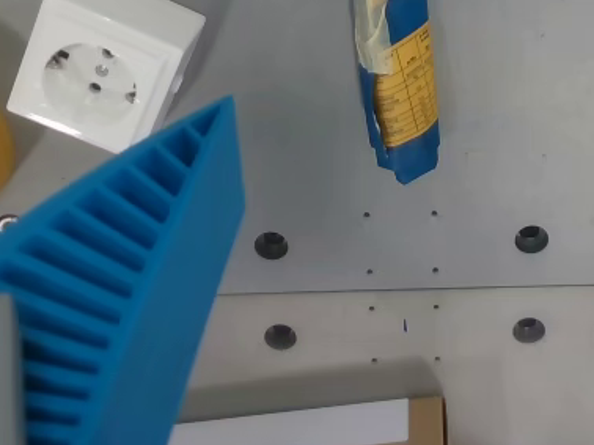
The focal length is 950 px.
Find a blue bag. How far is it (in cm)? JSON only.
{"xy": [395, 18], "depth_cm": 42.9}
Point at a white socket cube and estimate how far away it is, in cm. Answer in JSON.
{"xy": [107, 57], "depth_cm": 43.0}
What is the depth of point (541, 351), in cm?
54.8
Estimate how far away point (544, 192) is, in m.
0.502
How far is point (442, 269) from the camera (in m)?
0.522
